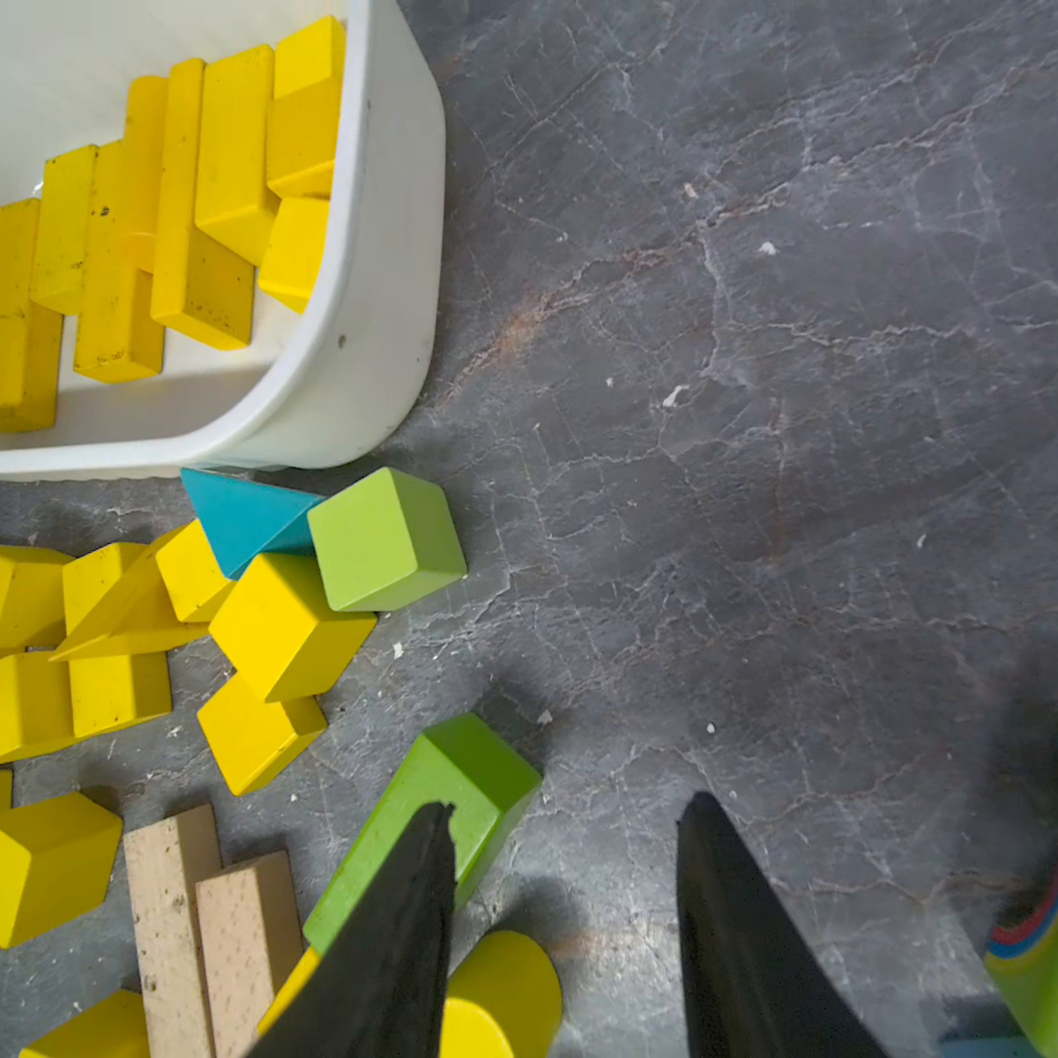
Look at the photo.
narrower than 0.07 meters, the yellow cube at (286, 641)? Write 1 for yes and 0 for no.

1

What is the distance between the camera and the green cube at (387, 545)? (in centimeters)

16 centimeters

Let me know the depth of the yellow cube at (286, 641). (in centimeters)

17 centimeters

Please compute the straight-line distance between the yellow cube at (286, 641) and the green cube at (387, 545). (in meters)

0.04 meters

